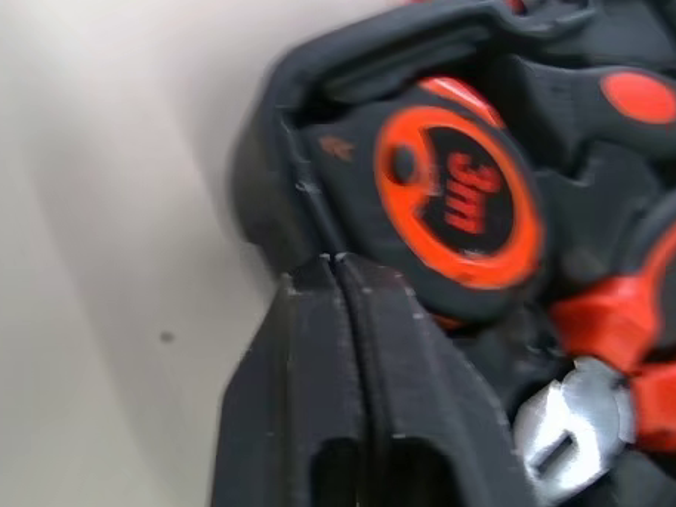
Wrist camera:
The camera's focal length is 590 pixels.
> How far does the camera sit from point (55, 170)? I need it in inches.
5 in.
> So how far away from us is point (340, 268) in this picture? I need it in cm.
9 cm.
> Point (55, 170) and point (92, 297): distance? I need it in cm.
3 cm.
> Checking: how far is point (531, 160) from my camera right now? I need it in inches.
6 in.
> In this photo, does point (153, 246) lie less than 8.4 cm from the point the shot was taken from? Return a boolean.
False
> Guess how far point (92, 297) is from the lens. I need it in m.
0.11 m.
